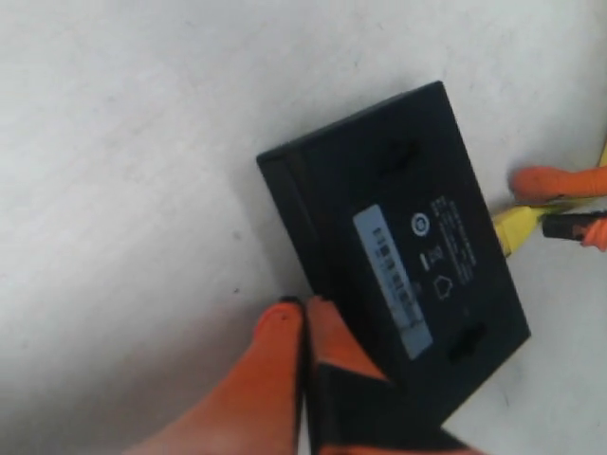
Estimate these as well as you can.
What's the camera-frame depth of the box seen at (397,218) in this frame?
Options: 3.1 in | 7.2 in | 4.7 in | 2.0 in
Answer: 4.7 in
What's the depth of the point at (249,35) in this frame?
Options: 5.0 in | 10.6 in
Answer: 5.0 in
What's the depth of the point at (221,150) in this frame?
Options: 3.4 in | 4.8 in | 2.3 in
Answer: 4.8 in
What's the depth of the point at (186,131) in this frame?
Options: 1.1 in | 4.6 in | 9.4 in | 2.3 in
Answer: 4.6 in
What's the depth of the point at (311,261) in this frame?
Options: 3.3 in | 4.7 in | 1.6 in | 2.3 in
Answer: 4.7 in
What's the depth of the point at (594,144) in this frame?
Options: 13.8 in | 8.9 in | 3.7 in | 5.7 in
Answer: 8.9 in
